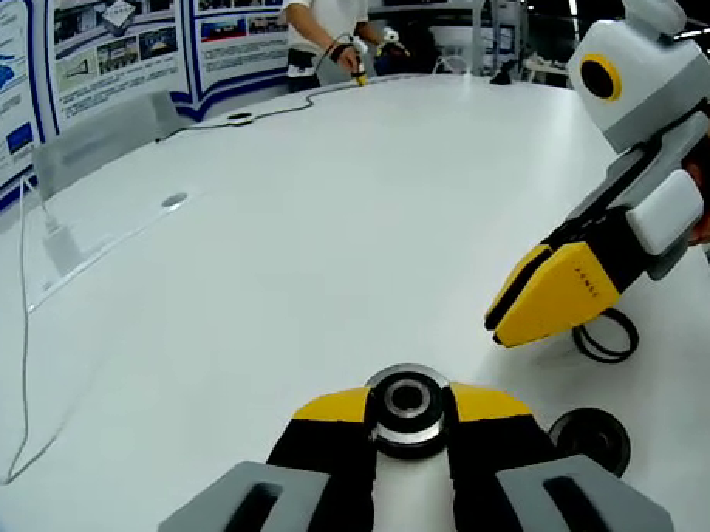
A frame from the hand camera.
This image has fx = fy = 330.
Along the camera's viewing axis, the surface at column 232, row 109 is 2094 mm out.
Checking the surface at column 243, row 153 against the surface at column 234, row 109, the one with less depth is the surface at column 243, row 153.
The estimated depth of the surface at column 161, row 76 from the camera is 1540 mm.
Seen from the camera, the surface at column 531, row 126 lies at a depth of 533 mm.
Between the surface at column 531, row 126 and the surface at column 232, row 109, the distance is 2180 mm.
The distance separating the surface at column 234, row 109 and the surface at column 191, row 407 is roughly 2431 mm.
